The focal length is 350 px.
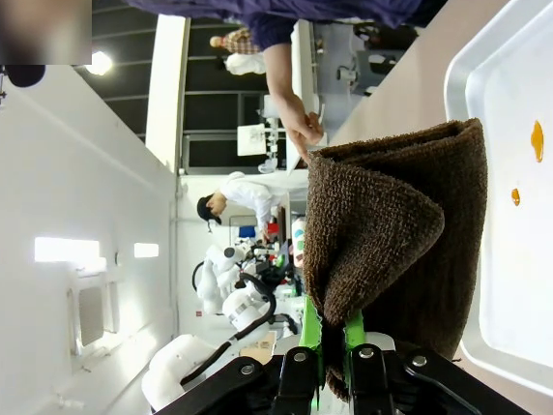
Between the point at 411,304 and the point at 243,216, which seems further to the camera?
the point at 243,216

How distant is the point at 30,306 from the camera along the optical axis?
5.785ft

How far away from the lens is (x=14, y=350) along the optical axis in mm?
1513

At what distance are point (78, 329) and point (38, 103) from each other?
1714mm

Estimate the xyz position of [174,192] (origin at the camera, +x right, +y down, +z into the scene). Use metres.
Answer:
(-1.684, -0.259, 5.664)

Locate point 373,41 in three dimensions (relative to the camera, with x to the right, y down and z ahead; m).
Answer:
(0.653, -1.105, 2.117)

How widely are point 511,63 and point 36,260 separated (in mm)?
2452

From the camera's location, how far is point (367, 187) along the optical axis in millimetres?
103

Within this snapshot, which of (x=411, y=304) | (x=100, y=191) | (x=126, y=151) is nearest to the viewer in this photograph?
(x=411, y=304)

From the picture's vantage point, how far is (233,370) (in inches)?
3.63

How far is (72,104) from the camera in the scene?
2390mm

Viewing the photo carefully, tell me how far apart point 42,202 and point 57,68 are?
3.281 ft

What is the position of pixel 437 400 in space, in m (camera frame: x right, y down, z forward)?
(0.045, 0.053, 0.081)

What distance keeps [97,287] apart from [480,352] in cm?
310.5

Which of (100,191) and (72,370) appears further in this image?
(100,191)

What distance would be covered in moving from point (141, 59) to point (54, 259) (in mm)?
4345

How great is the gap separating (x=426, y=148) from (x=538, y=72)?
0.886 ft

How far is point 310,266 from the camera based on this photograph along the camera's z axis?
11.7 centimetres

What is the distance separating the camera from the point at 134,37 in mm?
5310

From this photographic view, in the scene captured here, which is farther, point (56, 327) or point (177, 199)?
point (177, 199)

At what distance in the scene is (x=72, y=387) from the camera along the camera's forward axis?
2069 millimetres

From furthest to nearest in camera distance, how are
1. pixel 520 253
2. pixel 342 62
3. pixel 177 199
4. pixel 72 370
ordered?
pixel 177 199 > pixel 342 62 > pixel 72 370 > pixel 520 253

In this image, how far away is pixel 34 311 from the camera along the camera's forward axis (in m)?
1.790
